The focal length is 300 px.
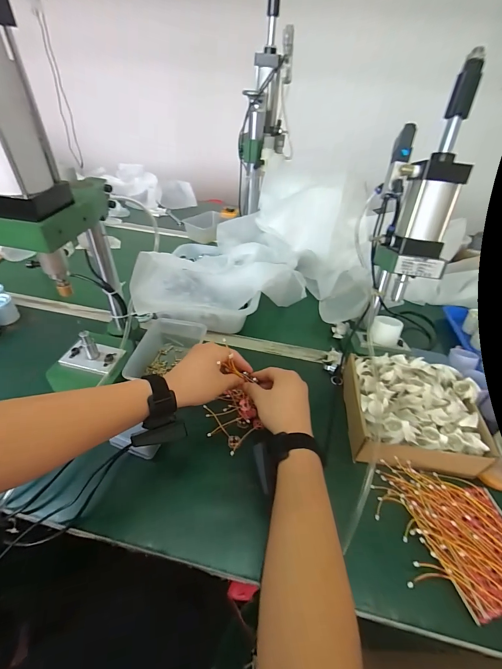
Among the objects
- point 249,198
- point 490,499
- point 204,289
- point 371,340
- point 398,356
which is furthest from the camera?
point 249,198

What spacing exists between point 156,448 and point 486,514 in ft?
1.597

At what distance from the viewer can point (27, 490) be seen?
43.6cm

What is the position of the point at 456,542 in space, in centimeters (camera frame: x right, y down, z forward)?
(26.5, 26.9, 39.3)

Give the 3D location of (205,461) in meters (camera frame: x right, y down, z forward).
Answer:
(-0.073, 0.202, 0.482)

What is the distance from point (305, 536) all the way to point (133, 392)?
0.255 metres

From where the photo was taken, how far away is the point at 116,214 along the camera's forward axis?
47.70 inches

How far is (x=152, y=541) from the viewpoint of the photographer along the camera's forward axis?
1.317 feet

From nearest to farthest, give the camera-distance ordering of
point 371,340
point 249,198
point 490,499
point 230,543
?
point 230,543 < point 490,499 < point 371,340 < point 249,198

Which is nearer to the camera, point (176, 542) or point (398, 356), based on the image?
point (176, 542)

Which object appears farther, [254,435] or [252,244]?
[252,244]

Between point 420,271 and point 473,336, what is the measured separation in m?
0.338

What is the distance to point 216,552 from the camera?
0.391 m

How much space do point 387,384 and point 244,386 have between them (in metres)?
0.250

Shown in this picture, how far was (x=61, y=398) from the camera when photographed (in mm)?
345

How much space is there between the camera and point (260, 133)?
3.042ft

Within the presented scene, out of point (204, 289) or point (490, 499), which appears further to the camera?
point (204, 289)

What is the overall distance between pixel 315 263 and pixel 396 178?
0.349 metres

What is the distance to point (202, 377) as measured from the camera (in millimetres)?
427

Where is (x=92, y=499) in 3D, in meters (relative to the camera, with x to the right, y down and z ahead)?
(-0.224, 0.234, 0.430)

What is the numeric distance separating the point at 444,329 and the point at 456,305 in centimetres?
7.1

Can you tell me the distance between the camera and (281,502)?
347mm

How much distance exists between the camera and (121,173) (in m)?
1.347
